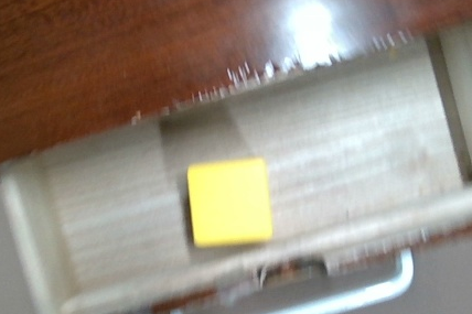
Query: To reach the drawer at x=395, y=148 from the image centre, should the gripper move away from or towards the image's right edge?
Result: towards
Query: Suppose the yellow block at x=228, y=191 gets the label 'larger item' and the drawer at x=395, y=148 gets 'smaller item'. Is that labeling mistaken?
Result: yes
